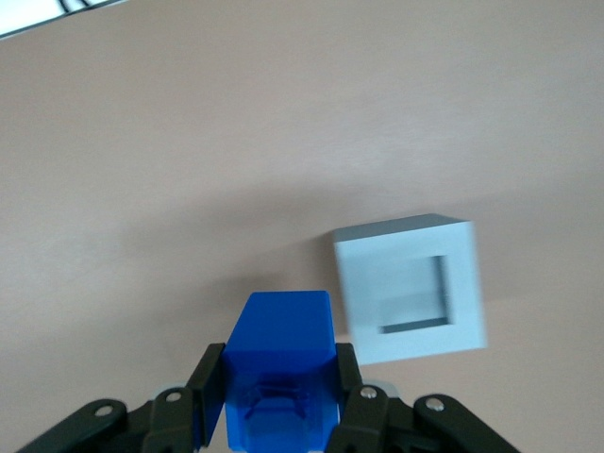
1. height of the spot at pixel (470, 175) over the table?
It's 0.000 metres up.
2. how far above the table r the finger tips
The drop is 0.182 metres.
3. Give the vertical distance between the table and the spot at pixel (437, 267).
Its height is 0.075 metres.
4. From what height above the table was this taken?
The camera is at 0.330 metres.
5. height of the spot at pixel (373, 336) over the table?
It's 0.079 metres up.
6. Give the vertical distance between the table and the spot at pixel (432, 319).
It's 0.074 metres up.
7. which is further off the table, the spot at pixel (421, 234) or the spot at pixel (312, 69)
The spot at pixel (421, 234) is higher.
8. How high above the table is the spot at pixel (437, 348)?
It's 0.080 metres up.
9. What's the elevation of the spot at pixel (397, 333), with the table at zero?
Its height is 0.079 metres.
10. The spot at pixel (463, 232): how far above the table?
It's 0.078 metres up.
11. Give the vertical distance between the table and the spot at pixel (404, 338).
Its height is 0.079 metres.
